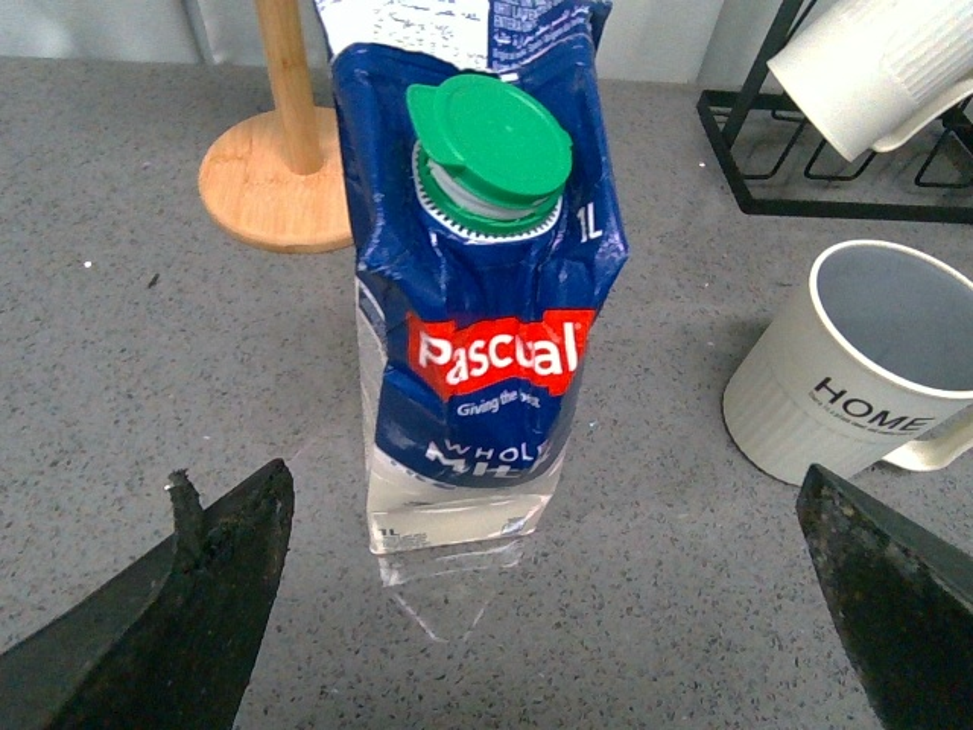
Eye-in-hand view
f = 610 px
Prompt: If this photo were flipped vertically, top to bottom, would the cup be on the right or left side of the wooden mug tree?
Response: right

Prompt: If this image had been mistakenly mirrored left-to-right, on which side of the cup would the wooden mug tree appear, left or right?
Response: right

